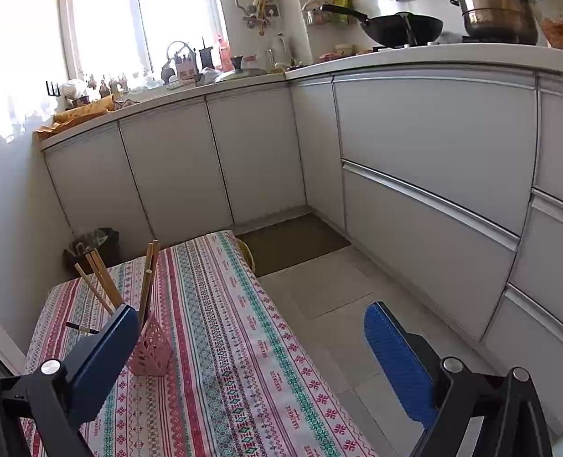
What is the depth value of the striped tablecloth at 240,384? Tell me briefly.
Somewhere near 37.3 centimeters.
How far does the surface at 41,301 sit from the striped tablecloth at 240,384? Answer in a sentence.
I get 78.5 centimeters.
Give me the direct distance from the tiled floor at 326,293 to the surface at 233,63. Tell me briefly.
Roughly 113.1 centimeters.
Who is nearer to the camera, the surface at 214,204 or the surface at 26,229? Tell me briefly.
Going with the surface at 26,229.
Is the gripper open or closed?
Open
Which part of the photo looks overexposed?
The window area at the upper left
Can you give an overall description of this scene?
This is a kitchen with pale cabinets and drawers running along two sides beneath a counter that holds pans and various utensils. In the foreground, a table with a patterned, striped cloth has a pink holder with wooden sticks or utensils in it. Two black gripper fingers with blue pads reach in from the bottom of the view.
